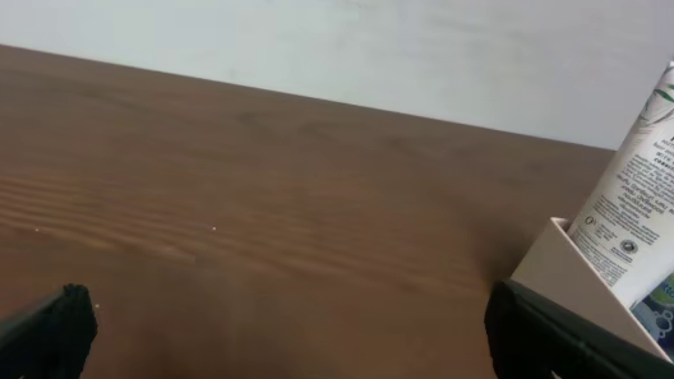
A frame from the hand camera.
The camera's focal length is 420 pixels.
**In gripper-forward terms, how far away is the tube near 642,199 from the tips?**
roughly 0.126 meters

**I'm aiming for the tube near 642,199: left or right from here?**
right

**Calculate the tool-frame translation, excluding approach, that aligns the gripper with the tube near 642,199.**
right by 0.205 meters, then down by 0.051 meters

